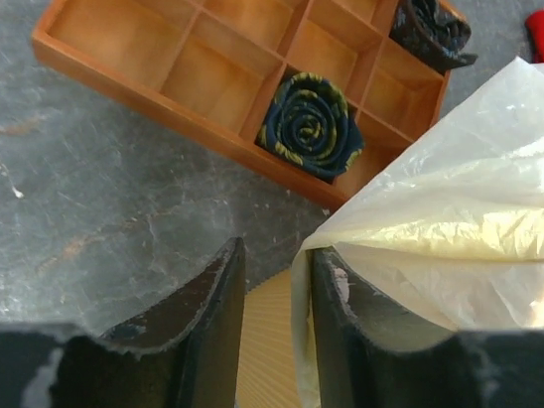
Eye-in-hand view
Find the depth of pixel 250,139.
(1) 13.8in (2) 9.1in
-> (1) 13.8in
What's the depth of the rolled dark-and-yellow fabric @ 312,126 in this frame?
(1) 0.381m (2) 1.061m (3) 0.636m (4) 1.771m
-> (1) 0.381m
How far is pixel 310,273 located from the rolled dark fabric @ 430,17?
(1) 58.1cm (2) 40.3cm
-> (2) 40.3cm
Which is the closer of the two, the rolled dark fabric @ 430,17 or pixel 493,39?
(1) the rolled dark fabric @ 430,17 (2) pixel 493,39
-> (1) the rolled dark fabric @ 430,17
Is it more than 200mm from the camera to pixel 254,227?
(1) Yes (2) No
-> (1) Yes
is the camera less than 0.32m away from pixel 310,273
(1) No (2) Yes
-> (2) Yes
